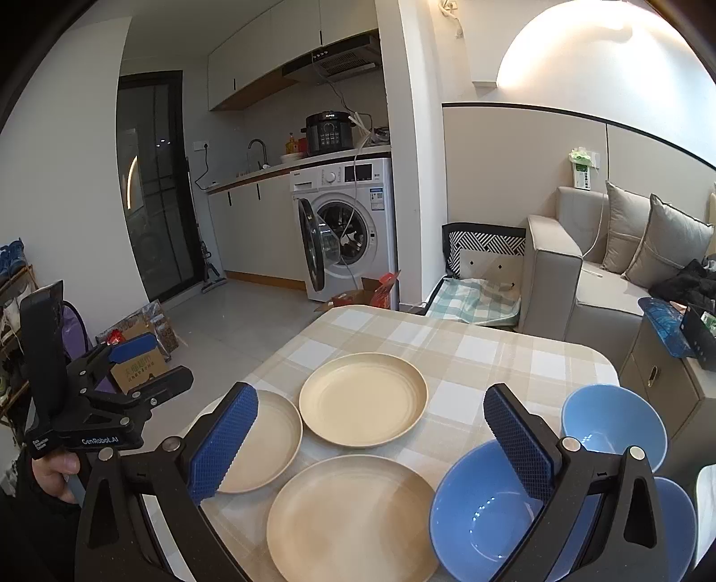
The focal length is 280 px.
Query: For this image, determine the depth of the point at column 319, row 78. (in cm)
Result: 148.9
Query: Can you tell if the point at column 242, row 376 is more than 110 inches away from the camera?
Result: No.
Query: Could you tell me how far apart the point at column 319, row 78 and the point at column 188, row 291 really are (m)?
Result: 2.101
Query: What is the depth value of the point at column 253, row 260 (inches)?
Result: 82.0
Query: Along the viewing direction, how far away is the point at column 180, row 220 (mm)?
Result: 1884
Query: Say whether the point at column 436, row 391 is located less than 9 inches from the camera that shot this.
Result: No.
